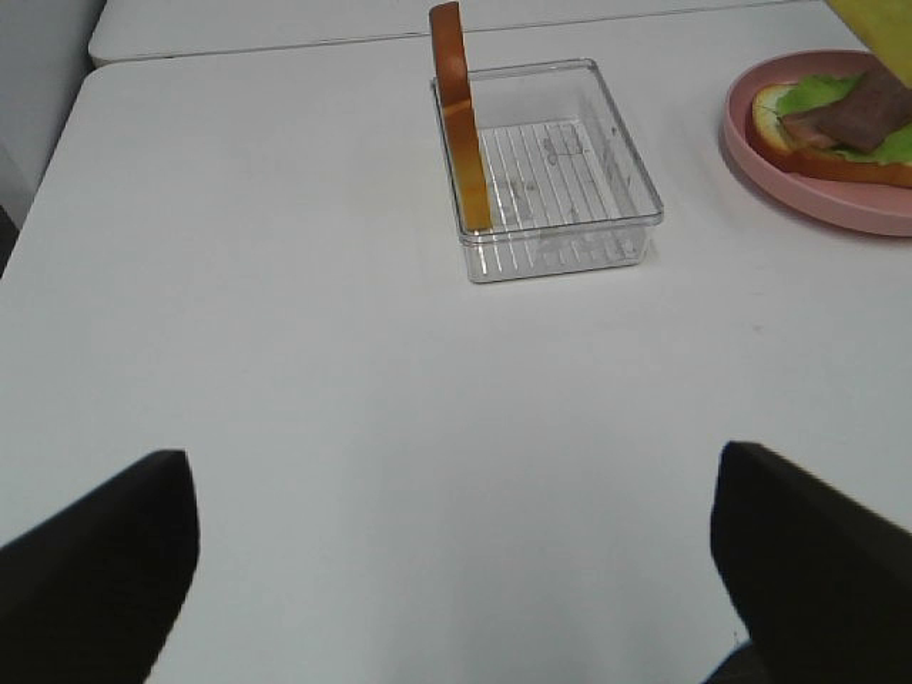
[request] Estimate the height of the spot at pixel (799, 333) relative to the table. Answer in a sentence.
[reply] Its height is 0 millimeters.
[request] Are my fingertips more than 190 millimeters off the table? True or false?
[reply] true
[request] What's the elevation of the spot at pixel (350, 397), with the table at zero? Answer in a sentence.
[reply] Its height is 0 millimeters.
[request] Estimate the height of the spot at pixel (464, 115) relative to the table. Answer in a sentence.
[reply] Its height is 99 millimeters.
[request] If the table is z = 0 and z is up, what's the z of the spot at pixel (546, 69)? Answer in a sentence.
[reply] It's 46 millimeters up.
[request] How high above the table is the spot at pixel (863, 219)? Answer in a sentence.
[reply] It's 19 millimeters up.
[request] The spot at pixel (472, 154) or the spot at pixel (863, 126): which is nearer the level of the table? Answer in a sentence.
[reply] The spot at pixel (863, 126) is lower.
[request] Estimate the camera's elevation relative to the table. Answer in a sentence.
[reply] It's 358 millimeters up.
